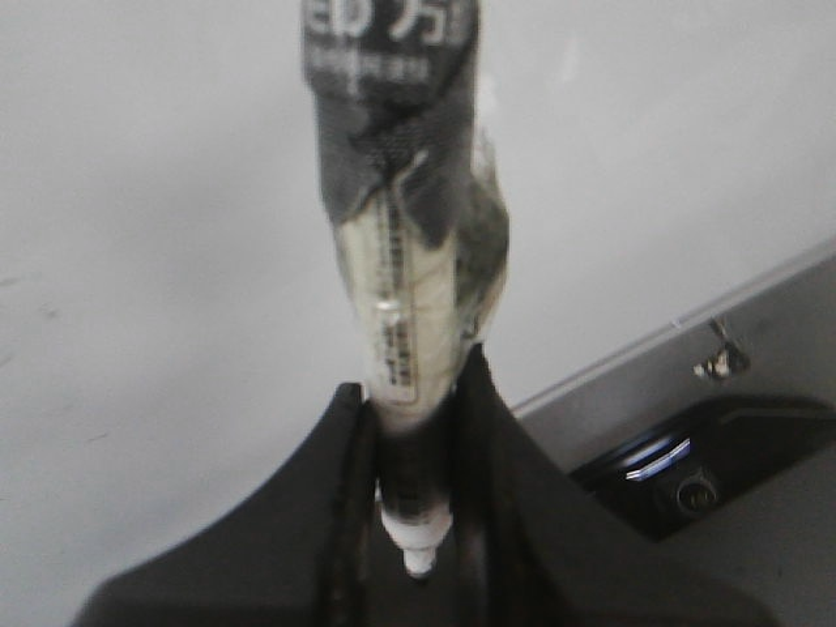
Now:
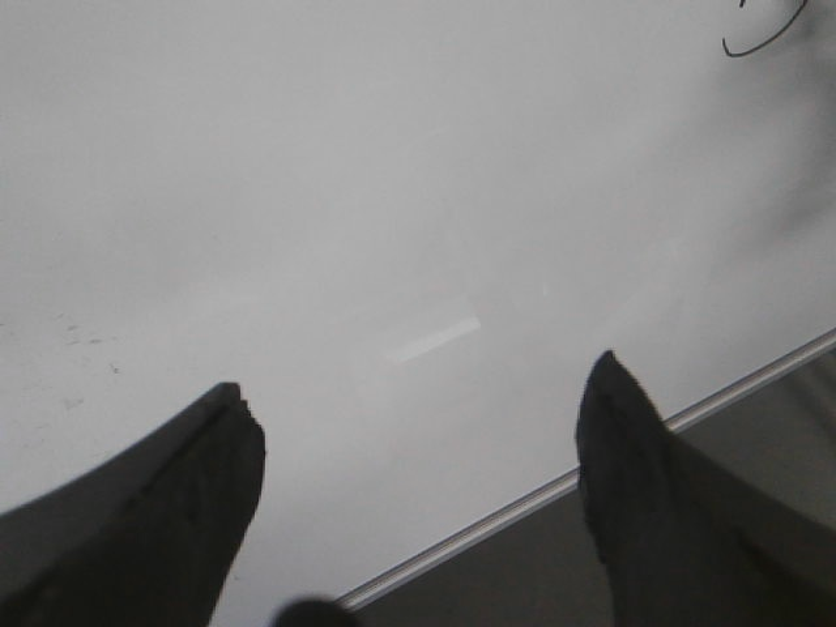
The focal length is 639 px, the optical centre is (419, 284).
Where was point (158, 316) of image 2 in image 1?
[88, 246]
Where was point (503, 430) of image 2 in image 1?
[567, 313]
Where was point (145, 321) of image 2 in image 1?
[68, 256]
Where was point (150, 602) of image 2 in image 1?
on the gripper
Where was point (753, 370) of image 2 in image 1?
out of view
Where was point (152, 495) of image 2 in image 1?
on the gripper
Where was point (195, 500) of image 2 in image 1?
on the gripper
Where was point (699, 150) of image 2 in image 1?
out of view
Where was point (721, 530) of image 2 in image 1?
on the gripper
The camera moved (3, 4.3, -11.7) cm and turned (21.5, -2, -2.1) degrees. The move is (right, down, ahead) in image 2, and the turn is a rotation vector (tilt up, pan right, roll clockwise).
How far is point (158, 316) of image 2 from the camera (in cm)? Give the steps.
In image 1: (88, 246)
Lens distortion: small
Without the rotation = (88, 246) rotated by (-21.5, 2, 2.1) degrees = (99, 479)
Parallax in y = 479 - 316 = 163 px
Pixels from centre = 479 - 284 = 195 px
Depth = (focal length · move down - pixels from centre · move ahead) / parallax = (639 · 4.3 - 195 · (-11.7)) / 163 = (2747.7 - (-2281.5)) / 163 = 5029.2 / 163 = 30.9 cm
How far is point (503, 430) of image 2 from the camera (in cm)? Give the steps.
In image 1: (567, 313)
Lens distortion: small
Without the rotation = (567, 313) rotated by (-21.5, 2, 2.1) degrees = (600, 578)
Parallax in y = 578 - 430 = 148 px
Pixels from centre = 578 - 284 = 294 px
Depth = (focal length · move down - pixels from centre · move ahead) / parallax = (639 · 4.3 - 294 · (-11.7)) / 148 = (2747.7 - (-3439.8)) / 148 = 6187.5 / 148 = 41.8 cm
